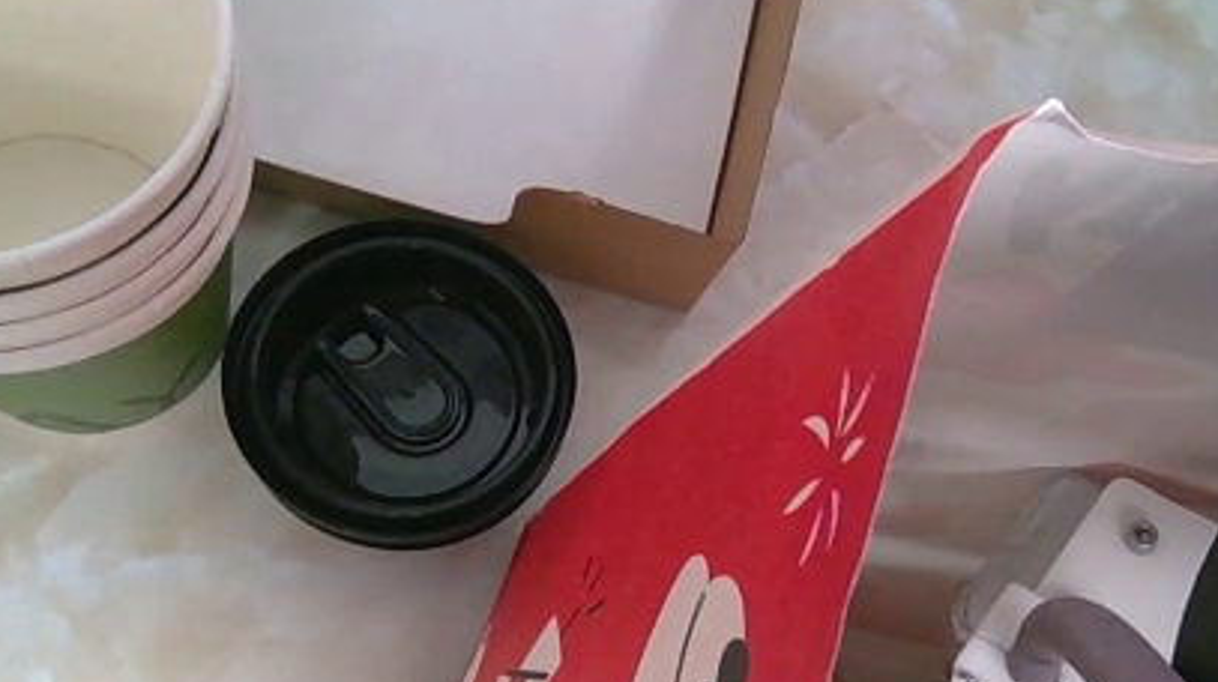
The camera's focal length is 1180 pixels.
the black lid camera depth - 325 millimeters.
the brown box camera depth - 336 millimeters.
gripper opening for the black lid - 90 millimeters.
